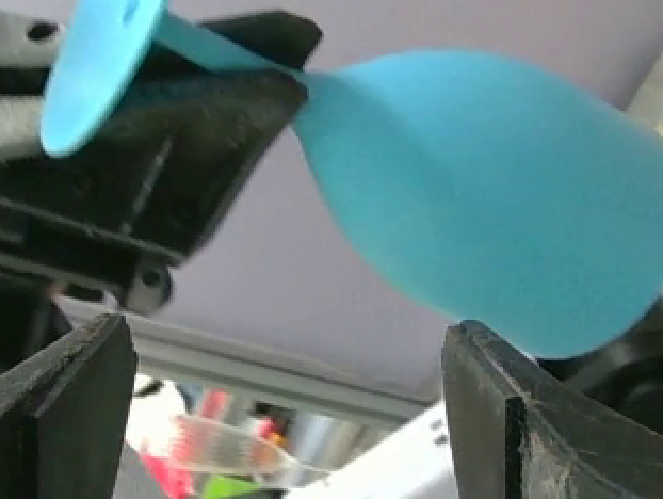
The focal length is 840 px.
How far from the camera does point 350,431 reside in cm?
93.7

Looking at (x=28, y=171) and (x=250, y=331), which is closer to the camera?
(x=28, y=171)

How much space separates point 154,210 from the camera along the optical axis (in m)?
0.241

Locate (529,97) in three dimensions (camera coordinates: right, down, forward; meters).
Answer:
(0.052, -0.040, 0.221)

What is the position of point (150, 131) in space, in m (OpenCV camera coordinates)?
(-0.047, -0.031, 0.217)

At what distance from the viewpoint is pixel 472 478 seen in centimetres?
12.9

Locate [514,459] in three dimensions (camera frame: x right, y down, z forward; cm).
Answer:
(2.2, 2.5, 10.2)

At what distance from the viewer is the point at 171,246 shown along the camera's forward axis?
251mm

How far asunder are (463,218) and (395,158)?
0.080 feet

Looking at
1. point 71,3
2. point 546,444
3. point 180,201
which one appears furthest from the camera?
point 71,3

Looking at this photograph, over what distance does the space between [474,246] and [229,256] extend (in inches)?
19.87

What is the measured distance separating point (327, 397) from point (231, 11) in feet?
1.144

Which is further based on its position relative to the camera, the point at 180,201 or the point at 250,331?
the point at 250,331

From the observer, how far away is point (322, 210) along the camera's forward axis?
70.3 cm

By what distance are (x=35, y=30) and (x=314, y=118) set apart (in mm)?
86

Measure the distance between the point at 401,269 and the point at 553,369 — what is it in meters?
0.201

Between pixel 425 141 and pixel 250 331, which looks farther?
pixel 250 331

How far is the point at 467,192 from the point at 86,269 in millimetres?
117

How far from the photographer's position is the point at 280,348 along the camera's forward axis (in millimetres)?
772

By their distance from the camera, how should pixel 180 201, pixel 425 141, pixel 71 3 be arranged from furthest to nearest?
pixel 71 3 > pixel 180 201 > pixel 425 141

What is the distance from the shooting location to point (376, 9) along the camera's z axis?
2.034ft

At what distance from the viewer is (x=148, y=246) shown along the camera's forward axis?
24.9cm

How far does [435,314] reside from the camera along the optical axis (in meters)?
0.777
